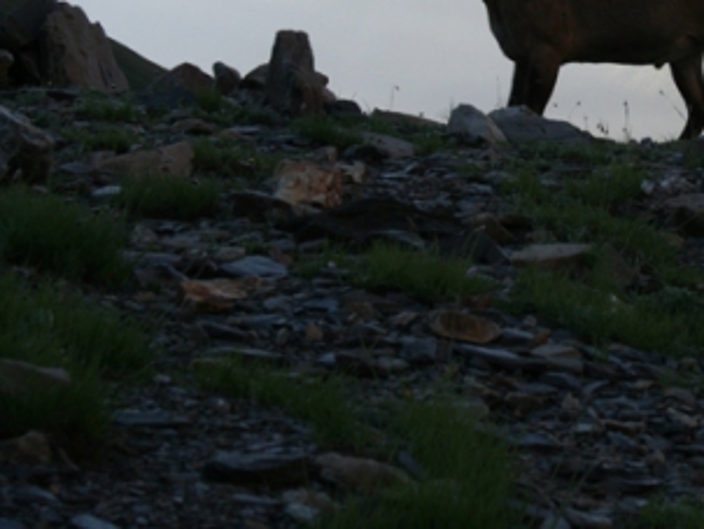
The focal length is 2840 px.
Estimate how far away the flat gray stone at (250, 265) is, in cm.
1435.2
